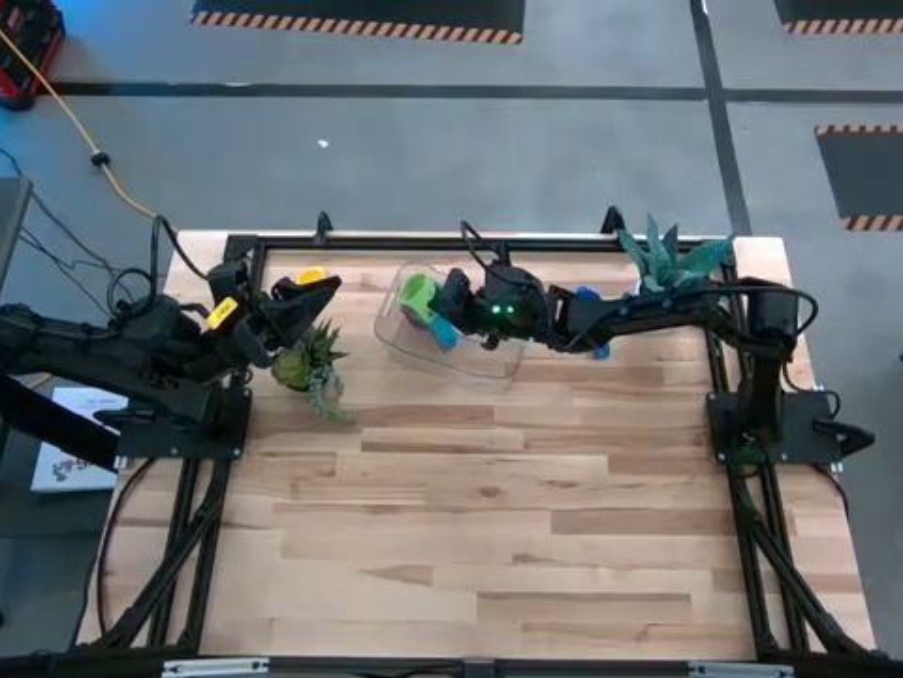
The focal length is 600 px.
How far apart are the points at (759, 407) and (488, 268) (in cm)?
45.2
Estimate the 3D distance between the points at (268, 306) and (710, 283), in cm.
51.3
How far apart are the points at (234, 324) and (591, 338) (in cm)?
45.7
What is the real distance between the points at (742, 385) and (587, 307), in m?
0.30
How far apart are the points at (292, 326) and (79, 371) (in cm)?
38.3
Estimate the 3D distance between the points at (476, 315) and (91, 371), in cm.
55.2
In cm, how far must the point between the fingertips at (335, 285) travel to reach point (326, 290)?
2.7
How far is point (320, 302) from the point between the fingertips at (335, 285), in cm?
3.4
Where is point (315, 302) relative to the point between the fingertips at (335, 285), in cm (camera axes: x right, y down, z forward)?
-1.7, 2.1, -2.6
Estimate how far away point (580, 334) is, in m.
0.81
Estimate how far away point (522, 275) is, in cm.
80.9
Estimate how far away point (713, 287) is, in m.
0.72
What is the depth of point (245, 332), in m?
0.61
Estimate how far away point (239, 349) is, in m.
0.62
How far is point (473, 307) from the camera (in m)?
0.91
